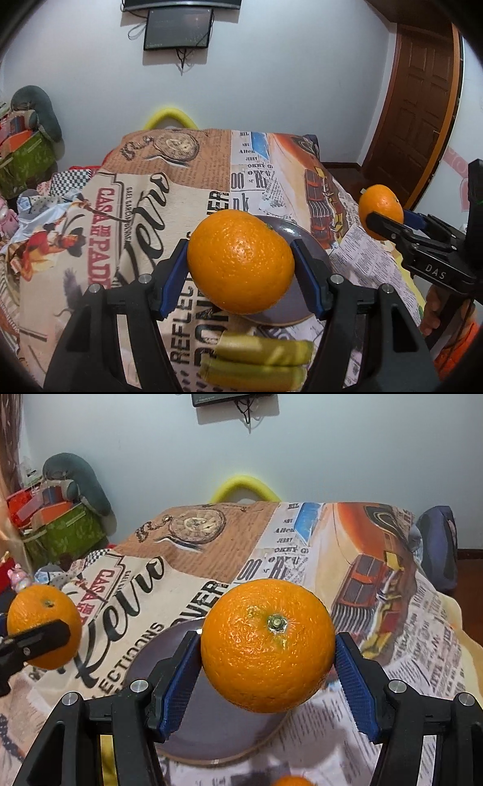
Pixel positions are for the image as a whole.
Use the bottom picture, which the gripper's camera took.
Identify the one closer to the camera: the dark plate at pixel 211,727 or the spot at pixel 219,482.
the dark plate at pixel 211,727

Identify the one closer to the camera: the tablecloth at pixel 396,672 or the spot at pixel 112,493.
the tablecloth at pixel 396,672

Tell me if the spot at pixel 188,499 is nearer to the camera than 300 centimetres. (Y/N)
Y

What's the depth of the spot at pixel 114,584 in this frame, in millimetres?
448 millimetres

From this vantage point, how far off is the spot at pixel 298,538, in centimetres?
46.4 centimetres

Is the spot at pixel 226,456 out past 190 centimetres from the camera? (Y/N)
N

